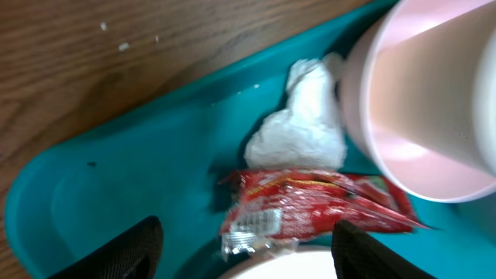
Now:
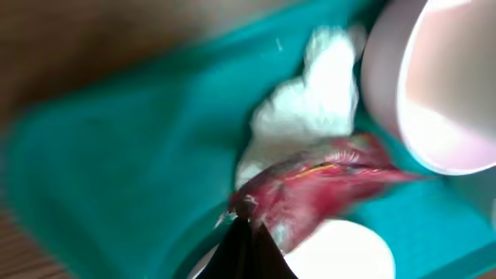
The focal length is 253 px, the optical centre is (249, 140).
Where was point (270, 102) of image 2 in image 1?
[257, 133]
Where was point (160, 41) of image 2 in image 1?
[154, 84]
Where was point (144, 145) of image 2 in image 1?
[142, 179]
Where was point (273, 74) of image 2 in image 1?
[260, 107]
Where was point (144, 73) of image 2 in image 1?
[140, 113]
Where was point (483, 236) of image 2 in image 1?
out of view
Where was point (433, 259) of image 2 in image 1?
out of view
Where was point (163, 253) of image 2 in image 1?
out of view
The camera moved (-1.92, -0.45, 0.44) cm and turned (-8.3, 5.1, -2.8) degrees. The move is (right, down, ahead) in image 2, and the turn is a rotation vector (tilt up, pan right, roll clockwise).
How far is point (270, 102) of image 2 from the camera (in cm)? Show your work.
Match in image 1: (257, 133)
Lens distortion: small
Corrected for the turn = (257, 133) rotated by (8.3, -5.1, 2.8) degrees = (236, 96)
Shift in x = 236 − 270 = -34 px
Pixels from centre = 236 − 249 = -13 px
Depth = (focal length × move right − pixels from centre × move ahead) / shift = (253 × (-1.92) − (-13) × 0.44) / (-34) = (-485.76 − (-5.72)) / (-34) = -480.04 / (-34) = 14.1 cm
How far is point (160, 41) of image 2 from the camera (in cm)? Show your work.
Match in image 1: (154, 84)
Lens distortion: small
Corrected for the turn = (154, 84) rotated by (8.3, -5.1, 2.8) degrees = (126, 35)
Shift in x = 126 − 160 = -34 px
Pixels from centre = 126 − 249 = -123 px
Depth = (focal length × move right − pixels from centre × move ahead) / shift = (253 × (-1.92) − (-123) × 0.44) / (-34) = (-485.76 − (-54.12)) / (-34) = -431.64 / (-34) = 12.7 cm
